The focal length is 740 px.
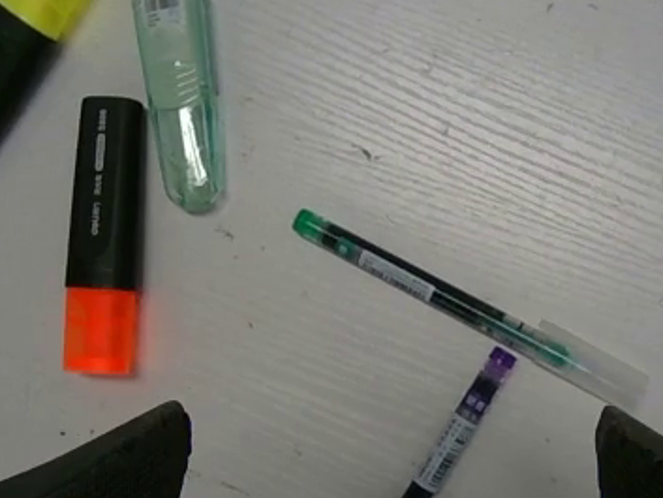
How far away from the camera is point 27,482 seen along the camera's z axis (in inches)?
4.15

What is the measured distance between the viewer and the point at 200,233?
29.6 centimetres

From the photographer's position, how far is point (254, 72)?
0.295 meters

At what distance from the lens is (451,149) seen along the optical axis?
0.275m

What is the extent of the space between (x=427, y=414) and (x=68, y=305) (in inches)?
5.60

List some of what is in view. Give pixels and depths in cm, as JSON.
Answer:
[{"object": "purple pen", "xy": [431, 489], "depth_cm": 25.9}, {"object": "green-tipped pen", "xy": [468, 307], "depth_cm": 26.4}]

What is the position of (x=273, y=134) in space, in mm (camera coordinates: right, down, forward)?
(-21, -43, 292)

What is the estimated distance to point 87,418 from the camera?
302 mm

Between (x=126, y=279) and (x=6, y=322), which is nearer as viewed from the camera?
(x=126, y=279)

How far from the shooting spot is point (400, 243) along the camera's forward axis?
27.7 cm

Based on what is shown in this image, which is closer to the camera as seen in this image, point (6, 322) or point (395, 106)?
point (395, 106)

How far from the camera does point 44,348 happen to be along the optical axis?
30.8cm

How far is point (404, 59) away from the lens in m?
0.281

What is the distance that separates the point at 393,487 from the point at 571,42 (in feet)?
0.579

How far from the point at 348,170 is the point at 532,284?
81 millimetres

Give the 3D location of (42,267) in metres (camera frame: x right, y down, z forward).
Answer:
(-0.115, 0.008, 0.311)

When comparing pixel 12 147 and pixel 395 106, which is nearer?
pixel 395 106

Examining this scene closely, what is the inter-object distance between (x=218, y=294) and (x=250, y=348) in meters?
0.025
